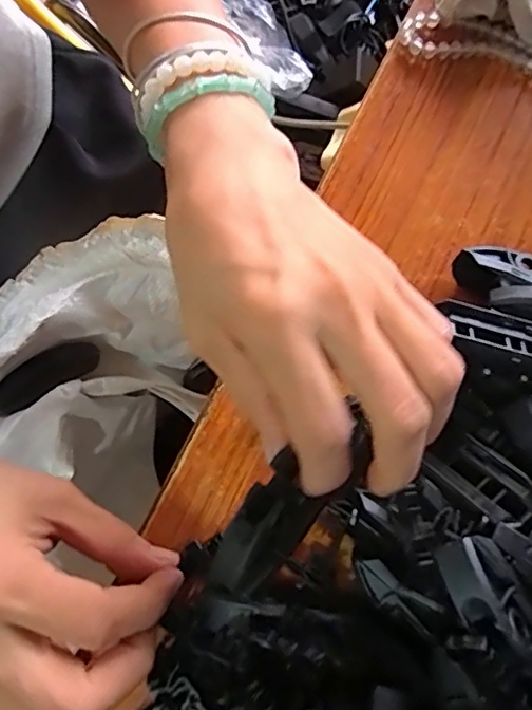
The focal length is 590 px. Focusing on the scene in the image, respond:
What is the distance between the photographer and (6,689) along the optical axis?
20.7 cm

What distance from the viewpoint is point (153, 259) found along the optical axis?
14.91 inches

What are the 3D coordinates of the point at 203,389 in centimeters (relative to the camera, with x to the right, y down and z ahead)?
(-4.5, 2.2, 43.0)

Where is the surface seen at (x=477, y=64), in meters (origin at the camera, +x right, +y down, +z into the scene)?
(0.111, -0.153, 0.298)

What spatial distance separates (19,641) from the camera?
0.204 meters

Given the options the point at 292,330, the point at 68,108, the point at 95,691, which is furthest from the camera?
the point at 68,108

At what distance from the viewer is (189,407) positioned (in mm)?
434

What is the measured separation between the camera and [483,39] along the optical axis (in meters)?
0.295

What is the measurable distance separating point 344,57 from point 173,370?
0.387 meters

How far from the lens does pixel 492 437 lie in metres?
0.231

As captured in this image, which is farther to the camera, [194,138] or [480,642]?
[194,138]

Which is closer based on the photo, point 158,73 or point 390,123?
point 158,73

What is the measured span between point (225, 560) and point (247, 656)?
4.4 cm

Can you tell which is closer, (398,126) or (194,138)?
(194,138)

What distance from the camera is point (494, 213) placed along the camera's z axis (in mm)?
286

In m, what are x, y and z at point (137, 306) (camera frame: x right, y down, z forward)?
(-0.085, -0.034, 0.392)

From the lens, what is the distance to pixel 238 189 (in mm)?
201

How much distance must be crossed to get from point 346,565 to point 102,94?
320 mm

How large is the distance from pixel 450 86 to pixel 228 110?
13.9 centimetres

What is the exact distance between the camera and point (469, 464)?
23.2cm

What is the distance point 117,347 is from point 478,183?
259 mm

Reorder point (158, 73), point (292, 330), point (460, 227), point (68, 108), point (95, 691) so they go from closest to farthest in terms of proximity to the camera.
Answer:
point (292, 330), point (95, 691), point (158, 73), point (460, 227), point (68, 108)

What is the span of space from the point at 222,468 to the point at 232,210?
0.396 feet
